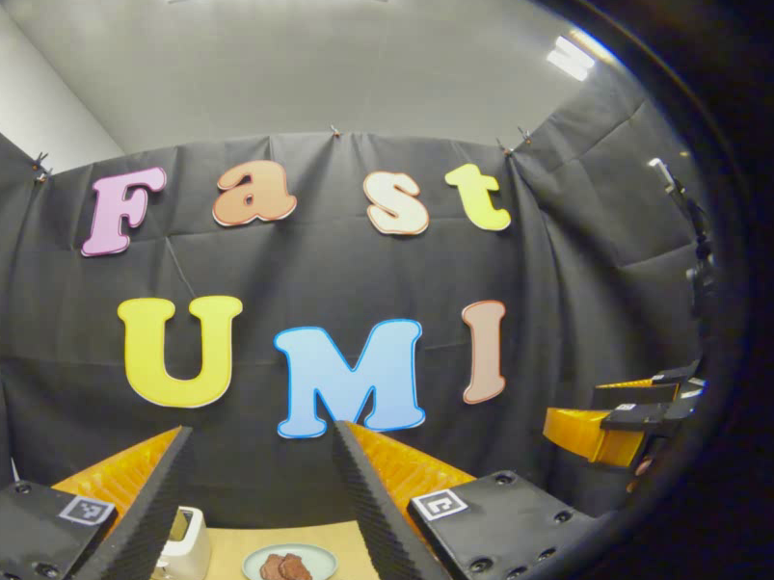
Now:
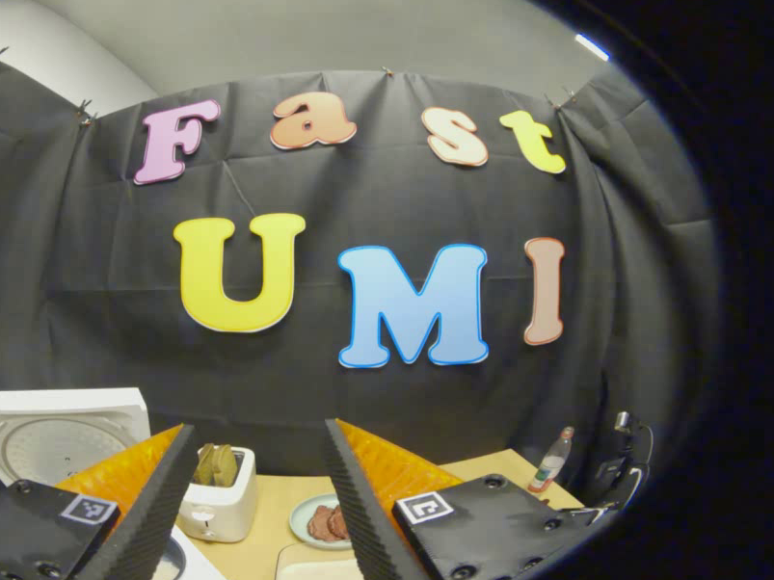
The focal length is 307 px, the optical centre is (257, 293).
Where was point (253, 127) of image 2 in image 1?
[197, 200]
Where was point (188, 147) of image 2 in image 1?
[133, 220]
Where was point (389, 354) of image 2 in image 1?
[327, 425]
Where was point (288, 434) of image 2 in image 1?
[236, 494]
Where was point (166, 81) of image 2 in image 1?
[128, 129]
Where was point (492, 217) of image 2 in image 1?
[429, 286]
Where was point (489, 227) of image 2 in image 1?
[425, 297]
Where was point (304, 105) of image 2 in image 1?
[247, 176]
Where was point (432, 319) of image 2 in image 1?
[366, 392]
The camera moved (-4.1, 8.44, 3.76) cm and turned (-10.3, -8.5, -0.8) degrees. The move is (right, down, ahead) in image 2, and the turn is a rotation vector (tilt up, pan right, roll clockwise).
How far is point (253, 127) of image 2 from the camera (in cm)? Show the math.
In image 1: (197, 200)
Lens distortion: too large to triangulate
Estimated depth: about 80.6 cm
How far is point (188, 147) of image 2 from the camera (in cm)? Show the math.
In image 1: (133, 220)
Lens distortion: too large to triangulate
Estimated depth: about 85.2 cm
